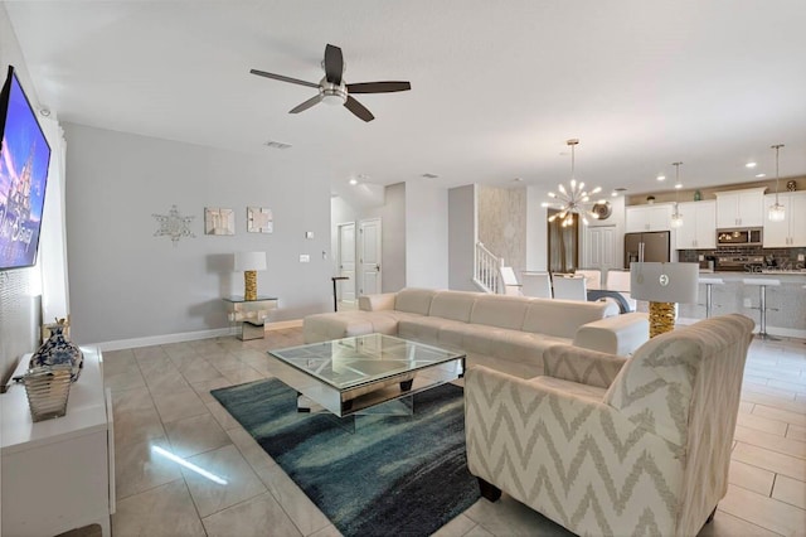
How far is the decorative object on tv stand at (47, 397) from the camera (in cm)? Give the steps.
Edges: (47, 367), (47, 420)
True size ≈ 22.1 cm
Size in the image = 420 - 367 = 53 px
Focal length ≈ 380 px
Depth = focal length · true size / size in the image = 380 · 22.1 / 53 = 158.5 cm
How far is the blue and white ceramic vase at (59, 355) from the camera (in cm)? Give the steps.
Edges: (58, 323), (48, 369)
True size ≈ 24.7 cm
Size in the image = √((58 - 48)² + (369 - 323)²) = 47 px
Depth = focal length · true size / size in the image = 380 · 24.7 / 47 = 199.7 cm
